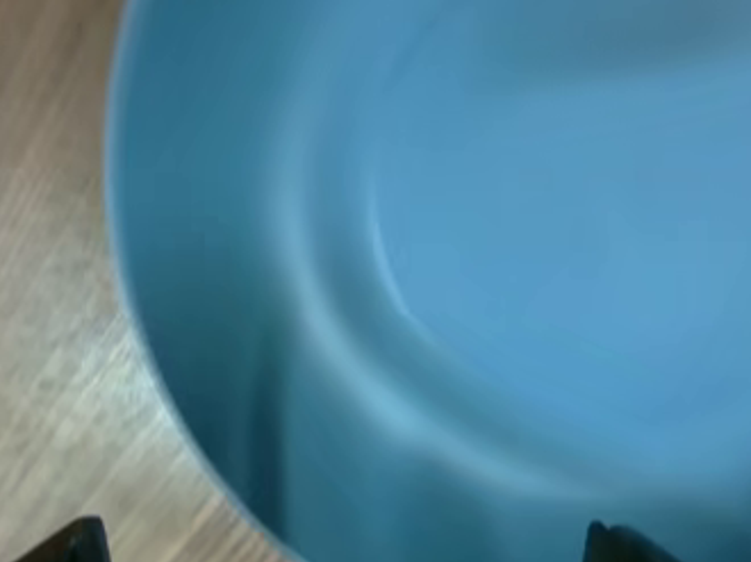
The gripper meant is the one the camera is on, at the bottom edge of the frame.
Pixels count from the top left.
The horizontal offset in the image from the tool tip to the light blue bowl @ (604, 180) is 5.4 cm to the right.
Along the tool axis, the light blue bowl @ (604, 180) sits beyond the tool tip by 9.1 cm.
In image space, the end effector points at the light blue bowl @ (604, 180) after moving up.
